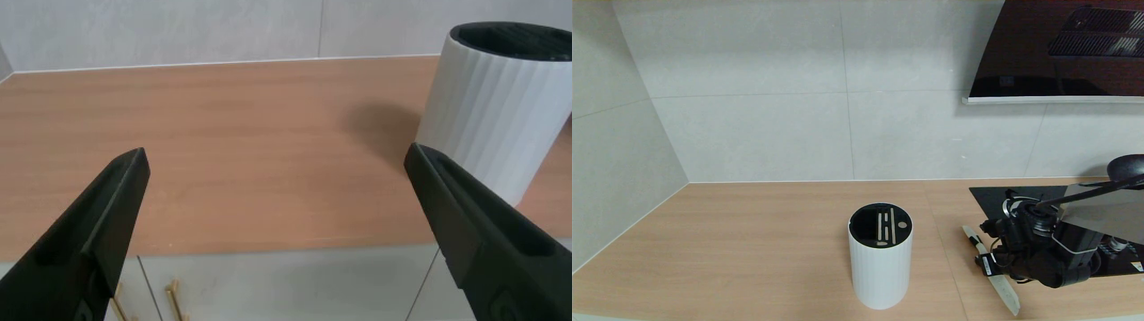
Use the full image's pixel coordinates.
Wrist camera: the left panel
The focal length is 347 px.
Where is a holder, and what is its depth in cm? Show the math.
Pixel: (505, 104)
Edges: (441, 57), (561, 127)
Size in pixels = √((561 - 441)² + (127 - 57)²) = 139 px
Physical size ≈ 15.4 cm
Depth = focal length × physical size / size in pixels = 347 × 15.4 / 139 = 38.4 cm
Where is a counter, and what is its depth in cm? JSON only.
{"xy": [233, 136], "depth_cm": 61.4}
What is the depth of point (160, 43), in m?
0.86
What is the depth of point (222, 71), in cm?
85.5
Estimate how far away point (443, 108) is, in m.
0.43
